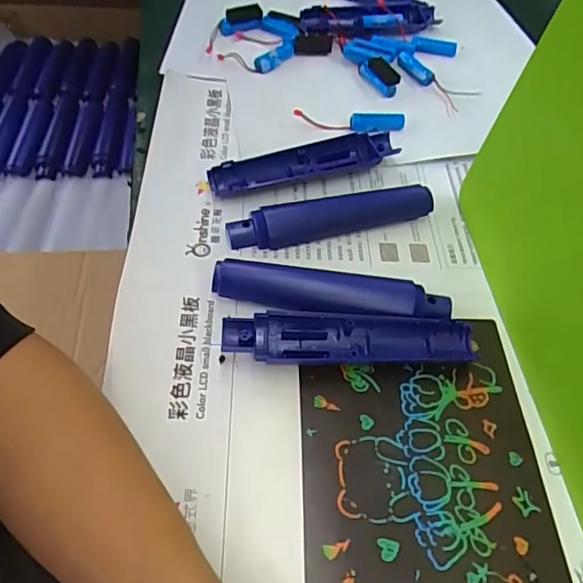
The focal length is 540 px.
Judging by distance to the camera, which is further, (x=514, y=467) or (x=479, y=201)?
(x=479, y=201)

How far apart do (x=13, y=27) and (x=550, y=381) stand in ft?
2.85

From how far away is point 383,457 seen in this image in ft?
1.08

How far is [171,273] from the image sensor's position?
394mm

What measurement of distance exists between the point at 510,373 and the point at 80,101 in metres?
0.67

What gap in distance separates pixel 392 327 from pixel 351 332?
1.14 inches

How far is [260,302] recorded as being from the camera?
37.9 cm

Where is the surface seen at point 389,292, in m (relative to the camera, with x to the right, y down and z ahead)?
(0.069, 0.001, 0.382)

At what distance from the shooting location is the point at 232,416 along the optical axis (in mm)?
333

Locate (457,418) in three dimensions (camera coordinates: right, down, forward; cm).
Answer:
(10.6, 8.2, 34.6)

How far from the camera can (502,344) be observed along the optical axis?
0.38 metres

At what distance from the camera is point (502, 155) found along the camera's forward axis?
0.42 metres

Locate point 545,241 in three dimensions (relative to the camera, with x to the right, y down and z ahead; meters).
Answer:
(0.231, -0.045, 0.490)

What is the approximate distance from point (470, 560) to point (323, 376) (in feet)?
0.44

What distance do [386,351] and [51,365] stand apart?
21.1 cm

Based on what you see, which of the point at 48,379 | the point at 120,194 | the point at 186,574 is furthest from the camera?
the point at 120,194

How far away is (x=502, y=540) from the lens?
0.992 feet

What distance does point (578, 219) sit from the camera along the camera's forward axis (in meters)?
0.46

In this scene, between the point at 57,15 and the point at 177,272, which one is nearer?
the point at 177,272

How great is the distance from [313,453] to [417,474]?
0.06 meters

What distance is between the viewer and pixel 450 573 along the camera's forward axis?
11.48 inches

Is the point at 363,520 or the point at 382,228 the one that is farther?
the point at 382,228

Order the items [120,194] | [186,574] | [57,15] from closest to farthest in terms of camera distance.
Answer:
1. [186,574]
2. [120,194]
3. [57,15]
